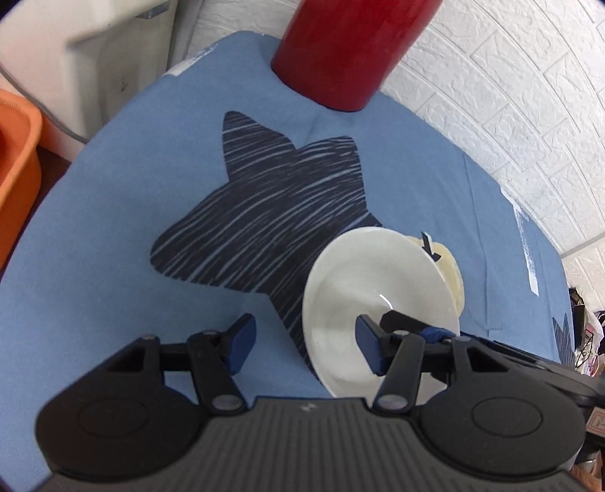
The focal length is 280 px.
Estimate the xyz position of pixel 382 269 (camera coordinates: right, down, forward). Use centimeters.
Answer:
(4.6, 1.2, 18.1)

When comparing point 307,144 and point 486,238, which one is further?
point 486,238

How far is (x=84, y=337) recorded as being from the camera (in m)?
0.116

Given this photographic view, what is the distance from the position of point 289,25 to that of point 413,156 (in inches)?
8.57

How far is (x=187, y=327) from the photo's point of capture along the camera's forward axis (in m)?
0.147

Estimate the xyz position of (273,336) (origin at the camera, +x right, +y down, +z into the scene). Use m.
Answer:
(-0.024, 0.052, 0.167)

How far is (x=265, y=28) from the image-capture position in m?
0.309

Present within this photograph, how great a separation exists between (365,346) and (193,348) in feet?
0.241

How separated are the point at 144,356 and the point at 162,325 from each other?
0.073 meters

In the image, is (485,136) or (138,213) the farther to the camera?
(485,136)

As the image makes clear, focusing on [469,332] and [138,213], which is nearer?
[138,213]

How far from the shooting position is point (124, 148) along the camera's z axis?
6.60 inches

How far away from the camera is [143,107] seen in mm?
188

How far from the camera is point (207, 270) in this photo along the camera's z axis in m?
0.165

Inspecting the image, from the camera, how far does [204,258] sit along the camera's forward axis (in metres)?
0.167

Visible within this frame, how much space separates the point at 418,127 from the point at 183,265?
367 mm

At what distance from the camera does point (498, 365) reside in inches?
2.78

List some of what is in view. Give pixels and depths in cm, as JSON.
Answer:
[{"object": "blue tablecloth", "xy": [95, 273], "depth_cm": 13.2}]
